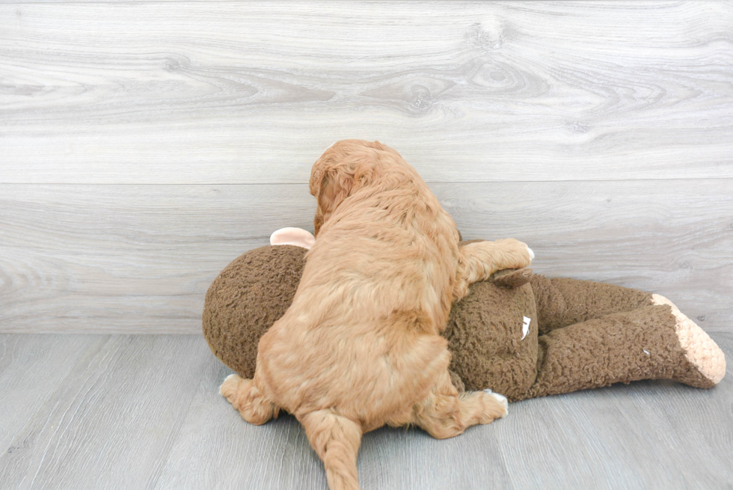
Query: The brown stuffed animal located at [491, 329] is how far from the camera?
1) 42.6 cm 2) 70.7 cm
Result: 2
Query: Depth estimate for the spot at pixel [382, 115], please.
1) 45.7 cm 2) 81.3 cm 3) 144.6 cm 4) 257.1 cm
Result: 2
Query: Please estimate how far the brown stuffed animal located at [491, 329] lies from the spot at pixel [527, 34].
1) 58.1 cm 2) 35.0 cm
Result: 2
Query: How far is the spot at pixel [585, 125] located from the spot at pixel [382, 115]?
1) 12.0 cm 2) 49.8 cm 3) 24.4 cm
Result: 3
Query: What's the distance from my viewpoint to the spot at pixel [280, 33]?
1) 79.6 cm 2) 48.8 cm 3) 29.9 cm
Result: 1
Query: Can you tell how far the spot at pixel [527, 34] is from the camera?
1) 79.4 cm 2) 47.5 cm
Result: 1
Query: Find the distance between the spot at pixel [585, 125] and the camera.
1) 15.6 cm 2) 81.8 cm 3) 47.1 cm 4) 27.1 cm
Result: 2
